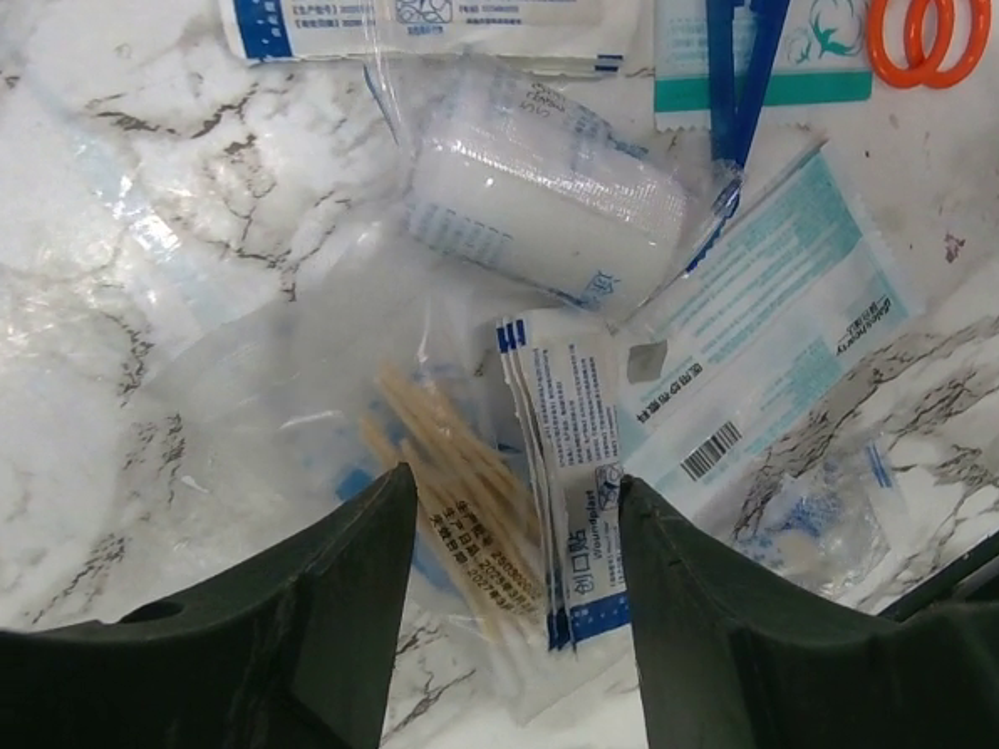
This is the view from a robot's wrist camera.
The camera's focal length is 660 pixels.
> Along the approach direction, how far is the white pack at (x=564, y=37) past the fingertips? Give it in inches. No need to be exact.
Approximately 3 inches.
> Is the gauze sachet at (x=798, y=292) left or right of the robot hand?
I'm going with right.
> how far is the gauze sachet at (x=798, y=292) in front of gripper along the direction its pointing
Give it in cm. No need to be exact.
About 6 centimeters.
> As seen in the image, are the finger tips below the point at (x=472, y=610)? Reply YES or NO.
NO.
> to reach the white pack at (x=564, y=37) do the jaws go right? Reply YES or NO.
YES
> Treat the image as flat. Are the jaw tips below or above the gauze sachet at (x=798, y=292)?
The jaw tips appear below the gauze sachet at (x=798, y=292) in the image.
